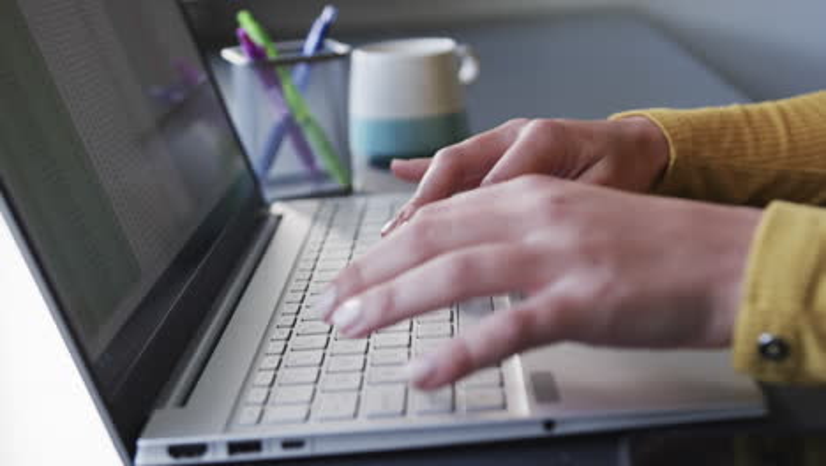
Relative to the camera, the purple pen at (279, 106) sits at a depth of 0.839 meters.
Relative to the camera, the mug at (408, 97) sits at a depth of 0.882 meters.
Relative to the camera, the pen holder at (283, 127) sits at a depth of 0.844 meters.
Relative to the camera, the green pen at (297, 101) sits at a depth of 0.838 meters.
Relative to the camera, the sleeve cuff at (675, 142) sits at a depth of 0.720 meters.
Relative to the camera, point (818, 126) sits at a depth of 0.736 meters.
